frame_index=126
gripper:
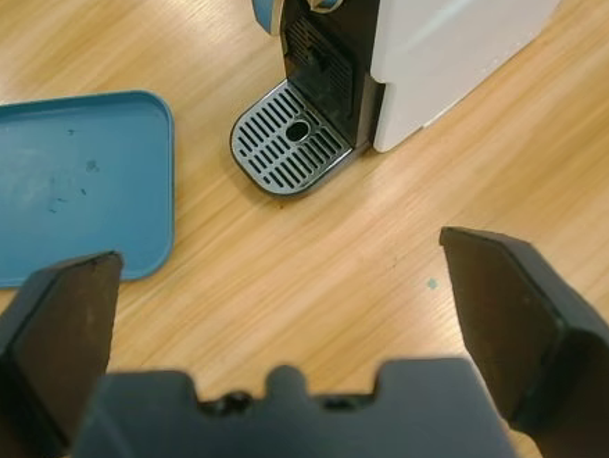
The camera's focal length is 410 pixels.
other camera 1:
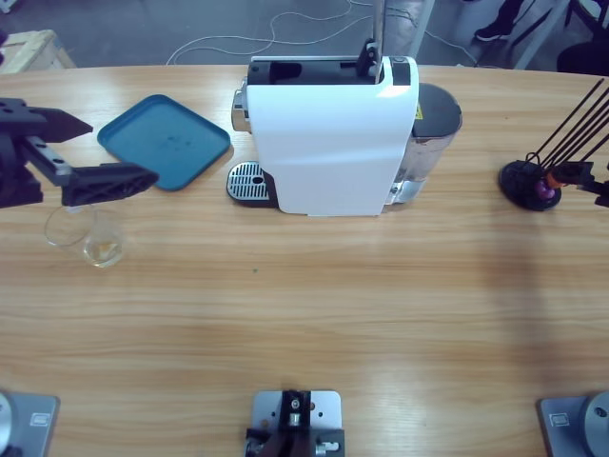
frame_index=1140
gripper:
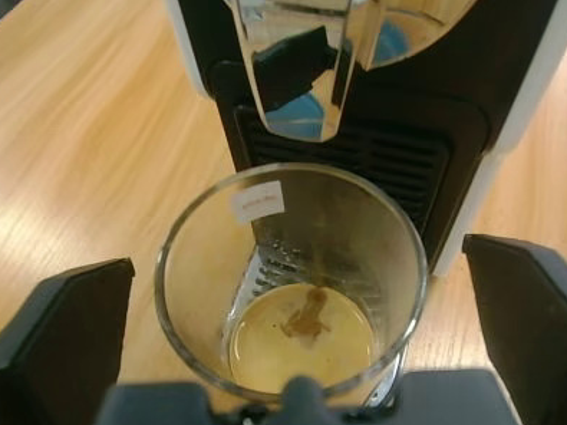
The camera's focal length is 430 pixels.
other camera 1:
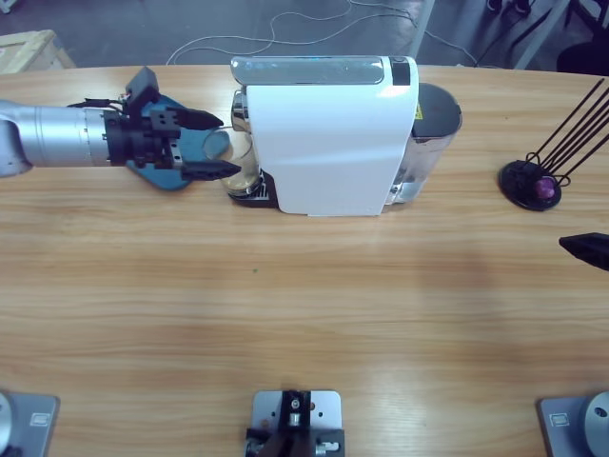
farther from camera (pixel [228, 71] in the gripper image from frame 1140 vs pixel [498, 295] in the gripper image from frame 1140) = pixel [228, 71] in the gripper image from frame 1140
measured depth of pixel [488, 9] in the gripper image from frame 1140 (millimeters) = 98
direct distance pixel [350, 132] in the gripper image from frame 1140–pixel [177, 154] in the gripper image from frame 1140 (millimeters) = 186
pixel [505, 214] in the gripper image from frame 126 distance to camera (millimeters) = 334
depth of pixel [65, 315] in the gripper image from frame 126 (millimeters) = 85
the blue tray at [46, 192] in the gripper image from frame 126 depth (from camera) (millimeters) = 361
